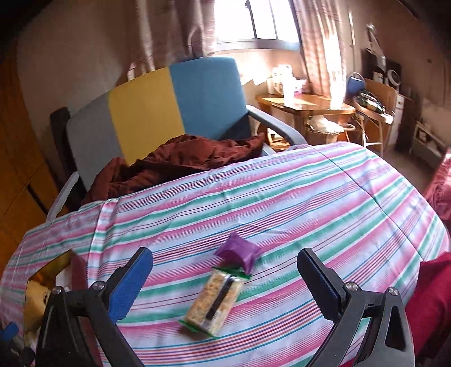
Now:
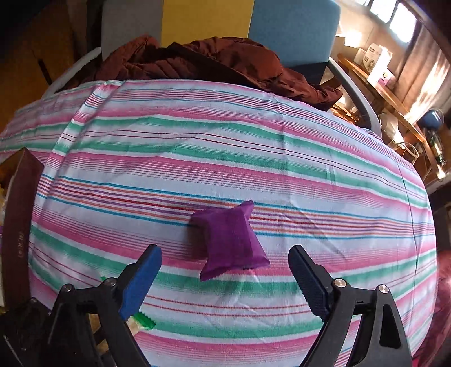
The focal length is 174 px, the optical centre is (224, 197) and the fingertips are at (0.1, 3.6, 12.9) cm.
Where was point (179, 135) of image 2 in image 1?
[169, 218]
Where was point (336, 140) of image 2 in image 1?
[259, 174]
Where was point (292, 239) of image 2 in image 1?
[247, 239]
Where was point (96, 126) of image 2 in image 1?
[117, 229]
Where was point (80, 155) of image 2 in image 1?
[115, 247]
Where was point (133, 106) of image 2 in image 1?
[135, 212]
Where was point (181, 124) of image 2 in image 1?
[168, 212]
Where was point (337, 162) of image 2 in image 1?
[263, 187]
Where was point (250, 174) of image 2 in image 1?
[212, 220]
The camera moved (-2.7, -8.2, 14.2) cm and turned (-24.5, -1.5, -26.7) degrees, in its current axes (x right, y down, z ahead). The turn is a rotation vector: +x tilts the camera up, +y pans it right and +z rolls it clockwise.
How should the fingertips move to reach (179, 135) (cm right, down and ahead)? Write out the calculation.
Match in image 1: (169, 218)
Lens distortion: too large to triangulate
Depth ~ 19.3 cm
Right of the camera ~ -5.4 cm
Down from the camera ~ -7.4 cm
Offset = (right, down, depth) - fingertips = (-5.4, -7.4, 19.3) - (0.1, 3.6, 12.9) = (-5.5, -11.0, 6.4) cm
Is that point where the fingertips would close? no
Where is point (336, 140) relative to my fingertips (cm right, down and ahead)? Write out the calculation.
Match in image 1: (259, 174)
Lens distortion: too large to triangulate
Depth ~ 22.7 cm
Right of the camera ~ 18.0 cm
Down from the camera ~ -9.2 cm
Offset = (right, down, depth) - fingertips = (18.0, -9.2, 22.7) - (0.1, 3.6, 12.9) = (17.9, -12.8, 9.8) cm
Is that point where the fingertips would close? no
